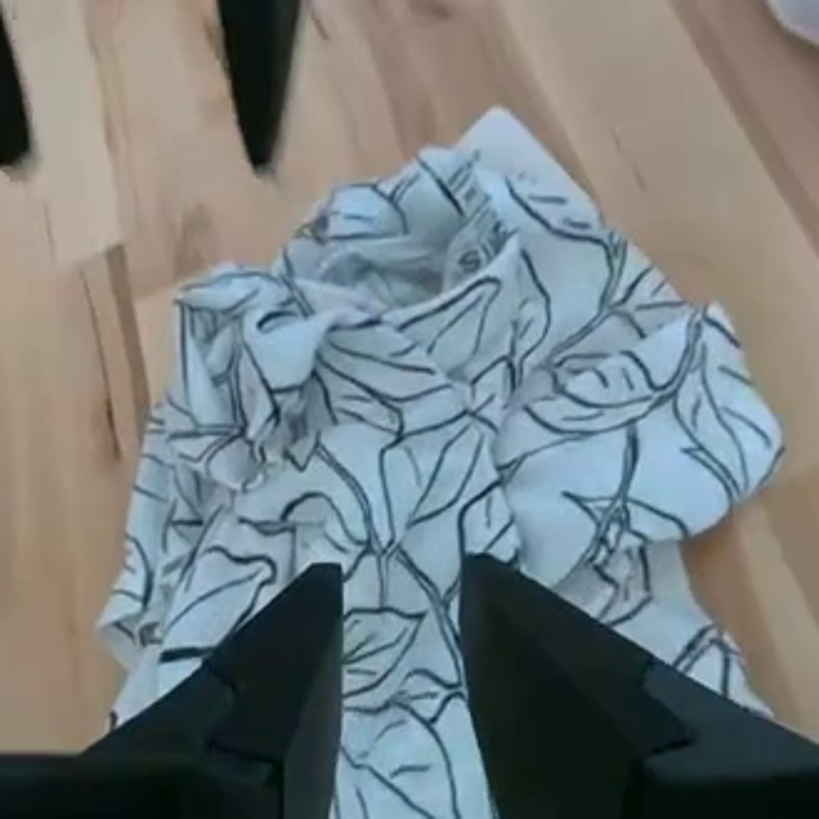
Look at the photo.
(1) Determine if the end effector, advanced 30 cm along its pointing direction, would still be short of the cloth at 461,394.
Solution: no
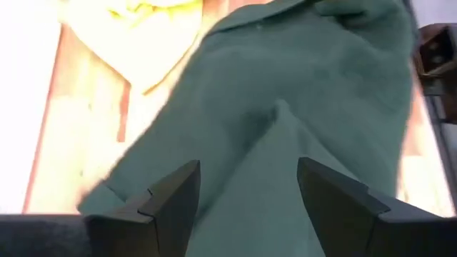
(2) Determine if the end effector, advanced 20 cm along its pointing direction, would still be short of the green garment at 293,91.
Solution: no
